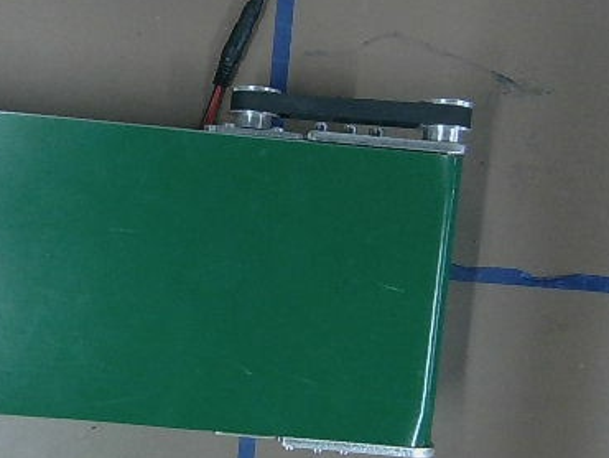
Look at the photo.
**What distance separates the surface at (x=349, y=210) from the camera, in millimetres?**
390 millimetres

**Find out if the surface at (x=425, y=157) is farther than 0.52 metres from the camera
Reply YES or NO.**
NO

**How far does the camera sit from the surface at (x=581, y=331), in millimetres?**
476 millimetres

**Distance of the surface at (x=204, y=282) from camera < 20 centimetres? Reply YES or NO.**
NO

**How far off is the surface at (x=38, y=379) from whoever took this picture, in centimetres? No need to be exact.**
38 centimetres

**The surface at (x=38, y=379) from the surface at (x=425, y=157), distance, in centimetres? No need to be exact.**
23 centimetres

